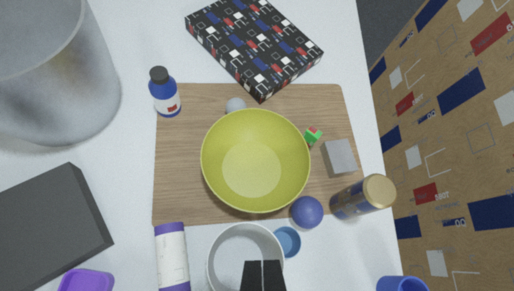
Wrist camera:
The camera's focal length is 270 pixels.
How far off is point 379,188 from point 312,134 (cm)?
15.3

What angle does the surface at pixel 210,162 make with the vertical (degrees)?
33

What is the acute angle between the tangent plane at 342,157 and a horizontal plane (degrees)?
0

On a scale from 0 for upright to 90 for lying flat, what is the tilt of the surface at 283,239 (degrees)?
90

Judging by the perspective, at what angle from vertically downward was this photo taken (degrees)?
24

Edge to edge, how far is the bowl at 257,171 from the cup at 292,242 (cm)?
3.0

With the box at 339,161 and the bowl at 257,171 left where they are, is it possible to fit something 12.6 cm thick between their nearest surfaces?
no

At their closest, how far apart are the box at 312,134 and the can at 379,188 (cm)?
9.8

